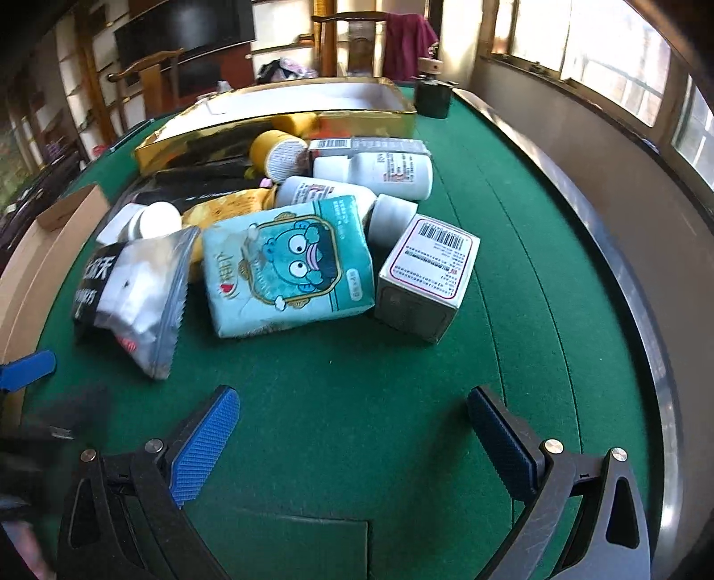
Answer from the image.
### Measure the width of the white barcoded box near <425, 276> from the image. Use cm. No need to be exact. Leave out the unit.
4

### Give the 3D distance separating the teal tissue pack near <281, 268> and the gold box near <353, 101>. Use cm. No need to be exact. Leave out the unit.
38

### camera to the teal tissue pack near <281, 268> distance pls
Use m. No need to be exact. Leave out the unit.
0.12

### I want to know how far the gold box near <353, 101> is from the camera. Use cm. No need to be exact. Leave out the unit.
34

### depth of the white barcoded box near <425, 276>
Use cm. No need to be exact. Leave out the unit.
11

